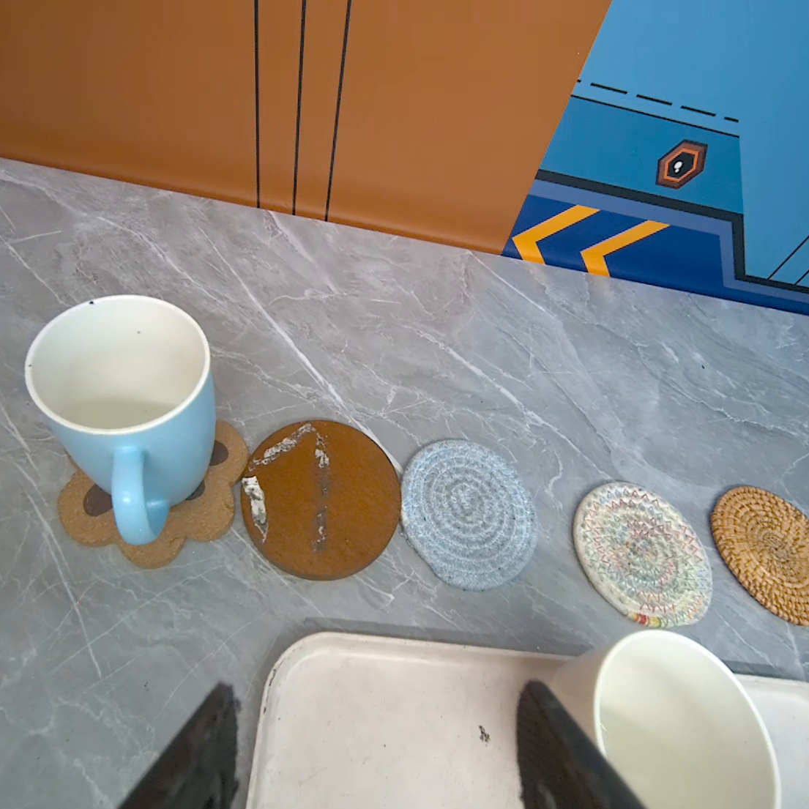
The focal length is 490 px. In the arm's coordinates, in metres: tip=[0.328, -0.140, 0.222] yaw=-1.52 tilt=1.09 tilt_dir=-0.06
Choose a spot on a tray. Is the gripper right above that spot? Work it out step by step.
Tray: at (385, 779)
Where the gripper would land: (291, 773)
Error right in the image ≈ 0.050 m
Error up in the image ≈ -0.003 m
Image right, in the arm's axes = (cos(yaw), sin(yaw)) = (cos(-1.52), sin(-1.52)) = (0.051, -0.999)
Image up, in the arm's axes = (-sin(yaw), cos(yaw)) = (0.999, 0.051)
Move = error right × image right + error up × image up = 0.050 × (0.051, -0.999) + (-0.003) × (0.999, 0.051) = (0.000, -0.050) m
Target = tip + move = (0.328, -0.140) + (0.000, -0.050) = (0.328, -0.190) m
Distance to move = √(0.000² + (-0.050)²) = 0.050 m
Lined up (within 0.02 m)? 0.050 ≥ 0.02, so no
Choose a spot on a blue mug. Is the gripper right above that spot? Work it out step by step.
Blue mug: at (121, 355)
Where the gripper would land: (291, 773)
Error right in the image ≈ -0.120 m
Error up in the image ≈ 0.184 m
Image right, in the arm's axes = (cos(yaw), sin(yaw)) = (cos(-1.52), sin(-1.52)) = (0.051, -0.999)
Image up, in the arm's axes = (-sin(yaw), cos(yaw)) = (0.999, 0.051)
Move = error right × image right + error up × image up = -0.120 × (0.051, -0.999) + 0.184 × (0.999, 0.051) = (0.178, 0.129) m
Target = tip + move = (0.328, -0.140) + (0.178, 0.129) = (0.506, -0.011) m
Distance to move = √(0.178² + 0.129²) = 0.220 m
Lined up (within 0.02 m)? 0.220 ≥ 0.02, so no
